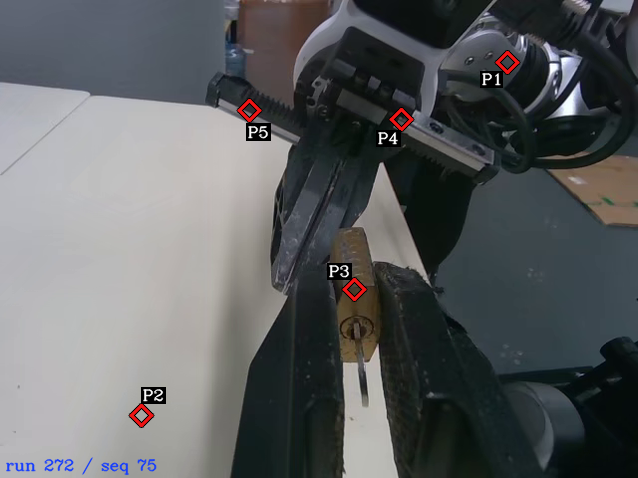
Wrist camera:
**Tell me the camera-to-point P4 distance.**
about 0.145 meters

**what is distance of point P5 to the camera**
about 0.155 meters

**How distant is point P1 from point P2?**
about 0.307 meters

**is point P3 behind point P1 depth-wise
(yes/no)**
no

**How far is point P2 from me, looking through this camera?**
about 0.206 meters

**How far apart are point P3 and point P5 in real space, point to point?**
about 0.099 meters

